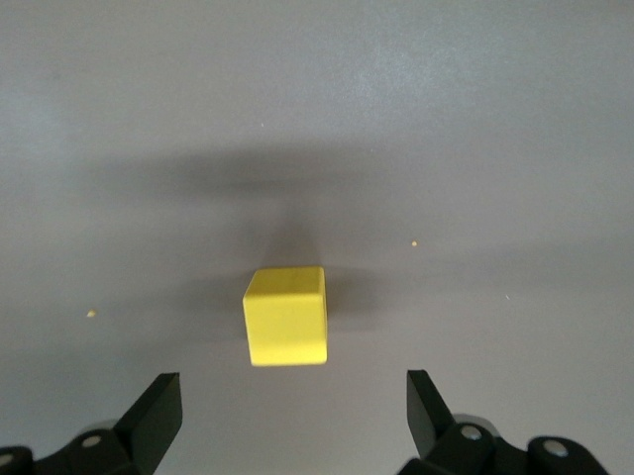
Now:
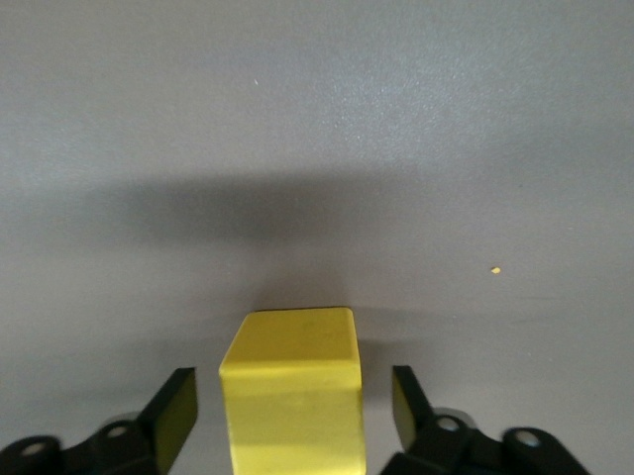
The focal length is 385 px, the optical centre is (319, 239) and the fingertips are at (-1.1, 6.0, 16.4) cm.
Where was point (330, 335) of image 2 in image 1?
[308, 282]
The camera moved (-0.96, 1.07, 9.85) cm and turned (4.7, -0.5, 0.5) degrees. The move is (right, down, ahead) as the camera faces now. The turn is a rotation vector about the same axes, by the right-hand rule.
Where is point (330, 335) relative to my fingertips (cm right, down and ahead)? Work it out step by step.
In image 1: (308, 282)
Lens distortion: small
With the camera's turn undone = (308, 282) rotated by (-4.7, 0.5, -0.5) degrees = (312, 314)
Parallax in y = 314 − 335 = -21 px
Pixels from centre = 314 − 239 = 75 px
Depth = (focal length × move down − pixels from centre × move ahead) / parallax = (385 × 1.07 − 75 × 9.85) / (-21) = (411.95 − 738.75) / (-21) = -326.8 / (-21) = 15.6 cm
Right of the camera = (x − centre x) × depth / focal length = (330 − 319) × 15.6 / 385 = 0.4 cm
Down from the camera = (y − centre y) × depth / focal length = (335 − 239) × 15.6 / 385 = 3.9 cm
Offset = (right, down, depth) − fingertips = (0.4, 3.9, 15.6) − (-1.1, 6.0, 16.4) = (1.5, -2.1, -0.8) cm
Would closing now pinch that exact spot? no
